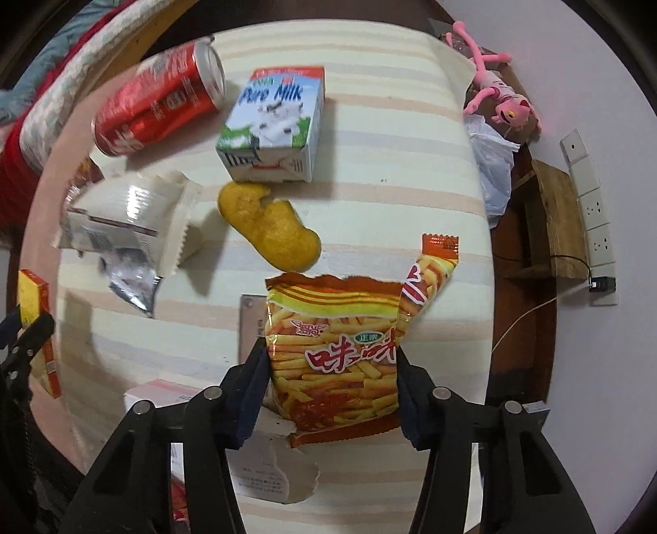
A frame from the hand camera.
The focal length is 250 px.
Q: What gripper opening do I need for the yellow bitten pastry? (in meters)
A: 0.029 m.
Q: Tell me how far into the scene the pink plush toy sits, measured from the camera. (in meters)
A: 0.375 m.
